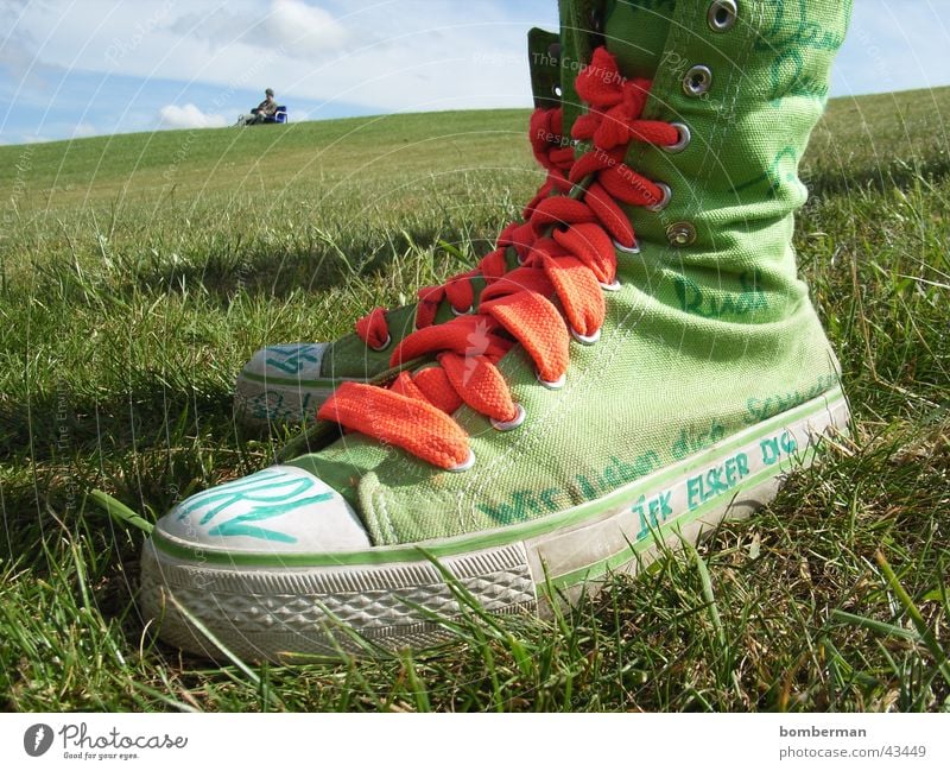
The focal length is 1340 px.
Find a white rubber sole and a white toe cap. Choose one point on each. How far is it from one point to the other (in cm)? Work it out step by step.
White rubber sole: pixel (473, 561), depth ≈ 46.3 cm
White toe cap: pixel (268, 516), depth ≈ 45.0 cm
Offset in the image plane ≈ 7.1 cm
Depth offset = 46.3 − 45.0 = 1.3 cm
Distance = √(offset in the image plane² + depth offset²) = √(7.1² + 1.3²) = 7.2 cm
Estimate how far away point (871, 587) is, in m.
0.47
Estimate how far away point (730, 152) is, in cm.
50.1
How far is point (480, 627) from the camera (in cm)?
44.1
